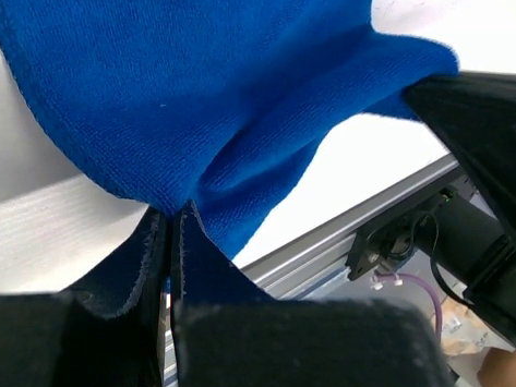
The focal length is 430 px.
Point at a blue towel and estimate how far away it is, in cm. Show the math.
Pixel: (178, 14)
Opposite edges: (8, 62), (455, 62)
Size in pixels = 455 - 8 = 447 px
Real size ≈ 15.2 cm
Depth = focal length * real size / size in pixels = 430 * 15.2 / 447 = 14.6 cm
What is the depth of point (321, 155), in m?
0.25
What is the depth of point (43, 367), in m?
0.03
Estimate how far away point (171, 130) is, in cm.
15.2
